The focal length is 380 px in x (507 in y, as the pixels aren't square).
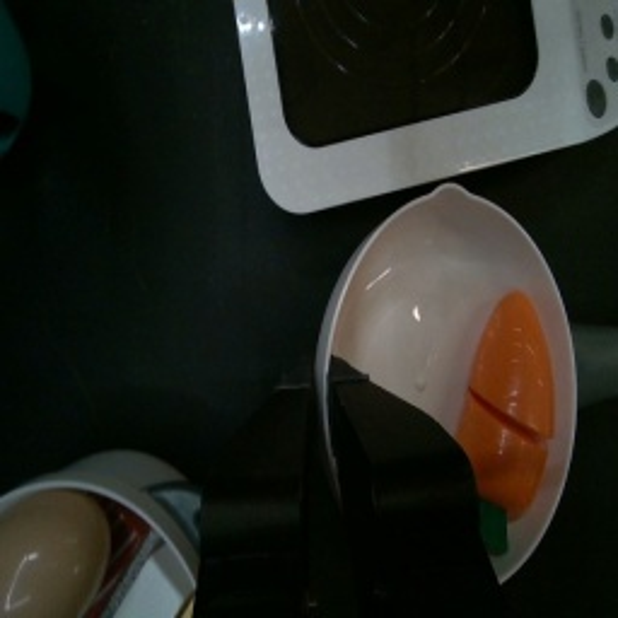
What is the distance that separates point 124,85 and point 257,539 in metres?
0.186

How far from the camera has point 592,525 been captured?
0.192 m

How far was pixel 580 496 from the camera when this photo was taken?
0.192 meters

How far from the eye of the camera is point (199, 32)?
7.34 inches

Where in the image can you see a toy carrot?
(510, 387)

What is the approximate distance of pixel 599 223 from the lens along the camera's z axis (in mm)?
189

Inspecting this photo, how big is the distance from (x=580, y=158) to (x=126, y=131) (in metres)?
0.227

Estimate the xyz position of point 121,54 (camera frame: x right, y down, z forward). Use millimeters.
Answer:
(-94, -96, 187)

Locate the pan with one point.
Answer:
(438, 281)

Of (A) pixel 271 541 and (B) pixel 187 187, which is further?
(B) pixel 187 187

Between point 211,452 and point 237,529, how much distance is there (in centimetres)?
12.8

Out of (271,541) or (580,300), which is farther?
(580,300)

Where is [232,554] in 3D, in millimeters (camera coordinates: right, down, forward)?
(-14, 34, 69)

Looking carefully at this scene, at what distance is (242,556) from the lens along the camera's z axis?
0.069 metres

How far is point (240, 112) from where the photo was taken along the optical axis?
18.8 cm

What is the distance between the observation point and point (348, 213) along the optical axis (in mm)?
187

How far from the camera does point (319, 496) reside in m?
0.190

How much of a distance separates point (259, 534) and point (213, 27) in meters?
0.184
